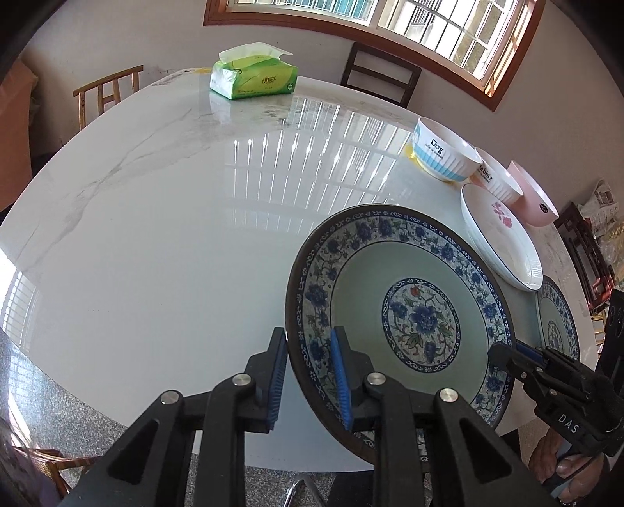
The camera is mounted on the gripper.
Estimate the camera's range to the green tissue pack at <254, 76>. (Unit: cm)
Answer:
28.4 cm
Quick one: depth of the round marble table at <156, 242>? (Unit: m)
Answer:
0.151 m
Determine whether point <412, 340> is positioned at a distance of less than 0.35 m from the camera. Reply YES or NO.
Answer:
YES
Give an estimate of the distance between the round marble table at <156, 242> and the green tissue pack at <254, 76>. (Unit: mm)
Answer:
319 mm
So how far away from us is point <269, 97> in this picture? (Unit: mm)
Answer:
333 mm
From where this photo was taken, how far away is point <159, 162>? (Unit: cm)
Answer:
19.5 cm
